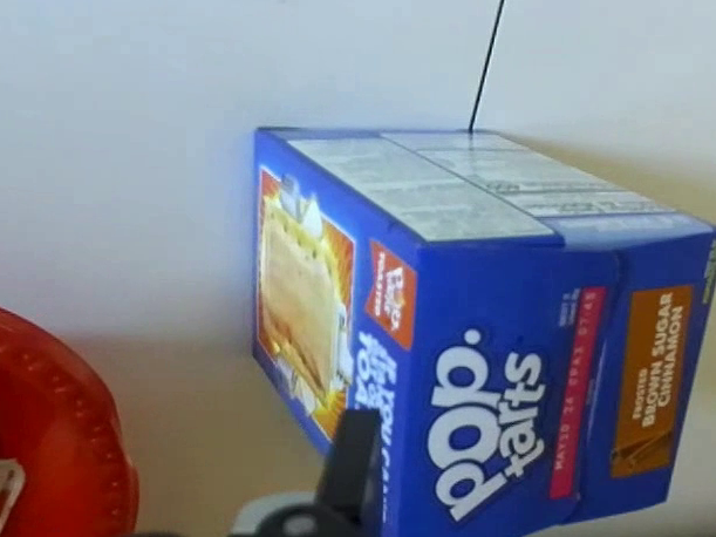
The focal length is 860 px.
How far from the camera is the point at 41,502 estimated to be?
304 millimetres

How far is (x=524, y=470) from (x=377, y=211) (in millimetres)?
79

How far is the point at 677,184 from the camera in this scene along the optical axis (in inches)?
15.53

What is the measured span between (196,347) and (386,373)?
13.5cm

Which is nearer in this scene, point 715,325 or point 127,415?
point 127,415

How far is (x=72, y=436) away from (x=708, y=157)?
11.80 inches

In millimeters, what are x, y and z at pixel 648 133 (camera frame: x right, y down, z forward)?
(130, -61, 379)

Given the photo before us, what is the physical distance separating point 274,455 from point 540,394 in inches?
6.73

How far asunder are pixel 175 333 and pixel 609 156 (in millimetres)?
199

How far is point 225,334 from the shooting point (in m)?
0.334

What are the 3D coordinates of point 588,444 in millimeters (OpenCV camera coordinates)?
(64, 49, 231)

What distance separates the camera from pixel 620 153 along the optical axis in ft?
1.233

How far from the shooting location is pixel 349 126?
32.6 cm

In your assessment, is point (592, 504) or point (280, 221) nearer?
point (592, 504)

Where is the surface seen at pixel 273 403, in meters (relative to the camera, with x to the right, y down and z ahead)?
(-0.034, 0.055, 0.352)

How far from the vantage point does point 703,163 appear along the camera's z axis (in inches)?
15.58

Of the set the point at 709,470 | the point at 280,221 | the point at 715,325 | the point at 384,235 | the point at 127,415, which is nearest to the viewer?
the point at 384,235

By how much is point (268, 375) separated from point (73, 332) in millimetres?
69

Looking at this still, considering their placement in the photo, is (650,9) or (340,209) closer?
(340,209)

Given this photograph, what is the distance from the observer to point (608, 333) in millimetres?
219

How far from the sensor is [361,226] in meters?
0.225

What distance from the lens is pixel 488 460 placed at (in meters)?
0.217

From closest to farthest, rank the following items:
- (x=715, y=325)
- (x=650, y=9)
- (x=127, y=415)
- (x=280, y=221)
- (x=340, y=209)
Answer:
(x=340, y=209)
(x=280, y=221)
(x=127, y=415)
(x=650, y=9)
(x=715, y=325)
